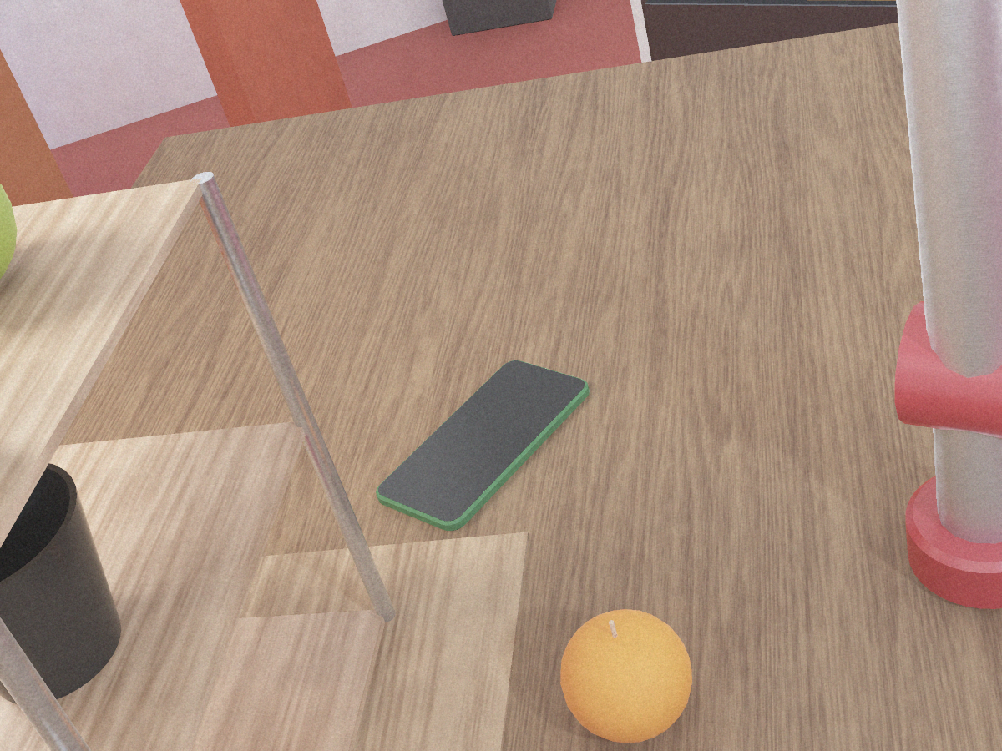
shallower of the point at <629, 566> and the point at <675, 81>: the point at <629, 566>
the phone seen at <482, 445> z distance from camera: 0.88 m
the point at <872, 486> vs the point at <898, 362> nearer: the point at <898, 362>
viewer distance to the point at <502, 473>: 0.85 m
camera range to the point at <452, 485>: 0.86 m
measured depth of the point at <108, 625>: 0.59 m
